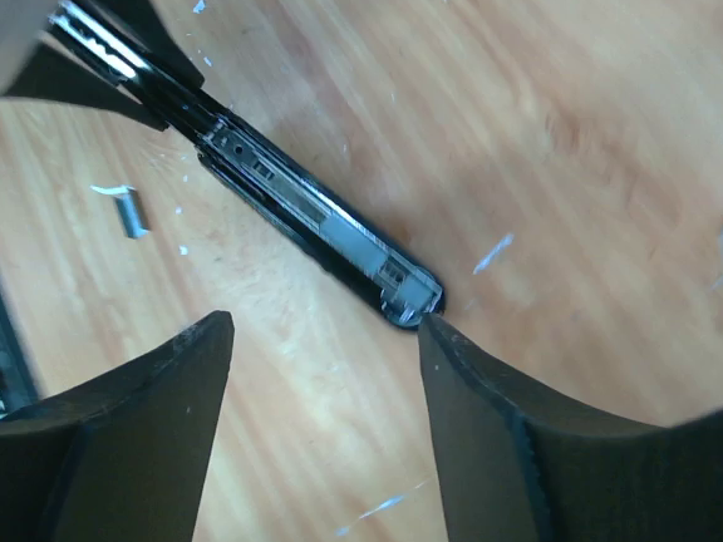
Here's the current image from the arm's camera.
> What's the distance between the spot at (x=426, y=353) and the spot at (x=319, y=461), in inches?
6.3
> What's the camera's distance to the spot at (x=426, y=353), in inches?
5.6
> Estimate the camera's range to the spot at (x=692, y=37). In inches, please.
9.8
